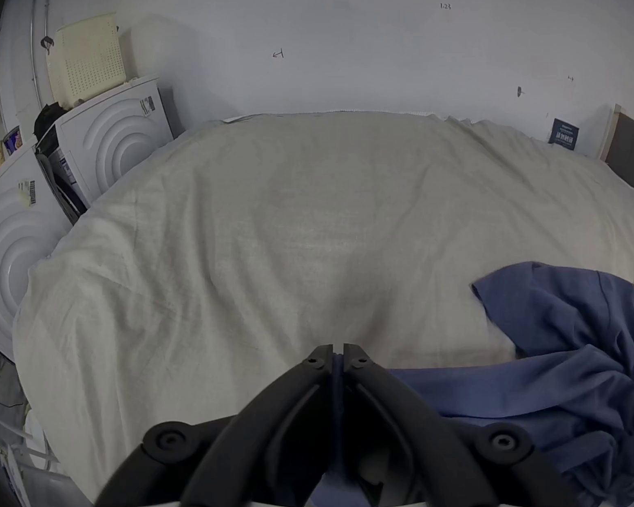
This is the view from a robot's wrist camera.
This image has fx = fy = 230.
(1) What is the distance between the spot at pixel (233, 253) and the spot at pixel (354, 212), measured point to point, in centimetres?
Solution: around 16.4 centimetres
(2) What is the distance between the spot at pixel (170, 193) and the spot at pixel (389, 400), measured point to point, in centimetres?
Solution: around 51.0 centimetres
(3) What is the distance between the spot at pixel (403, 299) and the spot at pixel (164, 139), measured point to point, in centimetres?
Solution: around 122.3 centimetres
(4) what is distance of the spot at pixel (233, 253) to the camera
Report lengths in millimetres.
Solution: around 273 millimetres
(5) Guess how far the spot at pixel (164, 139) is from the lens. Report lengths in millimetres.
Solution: around 888 millimetres
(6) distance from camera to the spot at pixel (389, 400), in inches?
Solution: around 2.4 inches
